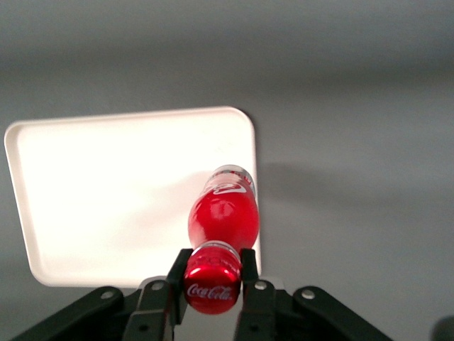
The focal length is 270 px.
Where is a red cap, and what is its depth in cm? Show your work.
Location: (213, 270)
Endpoints: (212, 241), (212, 314)
Apparent size = 314 - 241 = 73 px
Real size: about 3.2 cm
Depth = focal length * real size / apparent size = 270 * 3.2 / 73 = 11.8 cm
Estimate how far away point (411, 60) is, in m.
0.345
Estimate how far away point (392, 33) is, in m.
0.342
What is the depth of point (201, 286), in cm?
11.8
